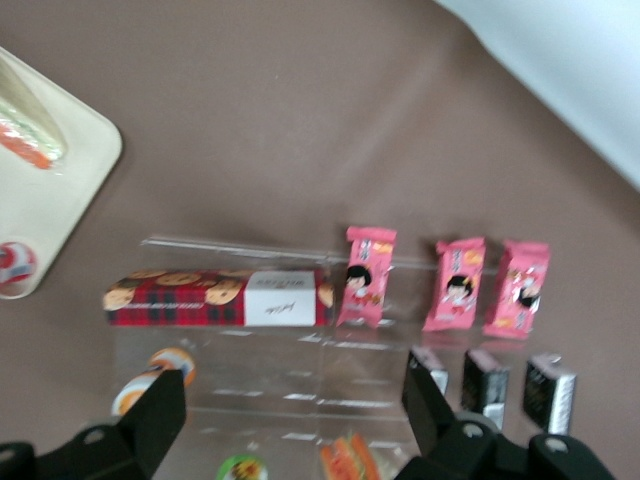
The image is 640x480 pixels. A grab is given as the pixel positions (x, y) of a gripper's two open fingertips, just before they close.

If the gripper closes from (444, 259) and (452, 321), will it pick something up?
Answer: No

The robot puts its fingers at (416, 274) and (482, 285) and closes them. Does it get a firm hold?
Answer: Yes

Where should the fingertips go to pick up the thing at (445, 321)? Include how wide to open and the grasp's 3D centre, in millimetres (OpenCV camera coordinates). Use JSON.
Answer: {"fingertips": [[415, 280], [483, 284]], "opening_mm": 90, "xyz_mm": [160, 53, 492]}

